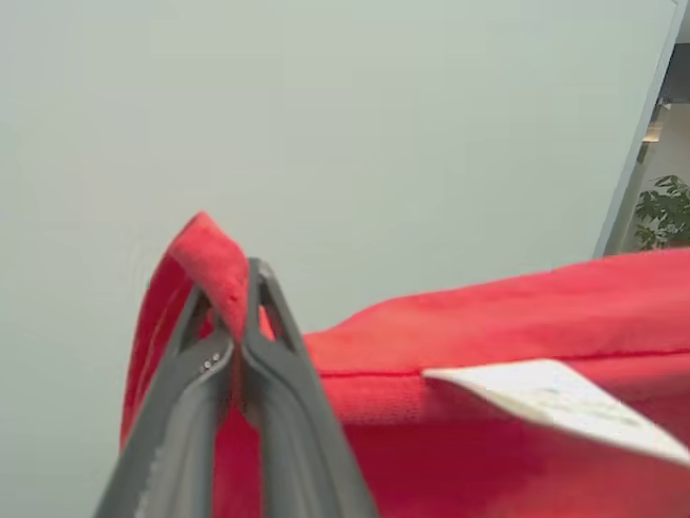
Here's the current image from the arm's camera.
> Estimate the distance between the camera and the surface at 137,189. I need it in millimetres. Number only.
435
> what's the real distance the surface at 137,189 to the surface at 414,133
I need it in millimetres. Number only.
323
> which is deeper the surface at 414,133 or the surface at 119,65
surface at 414,133
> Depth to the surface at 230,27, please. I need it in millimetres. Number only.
458
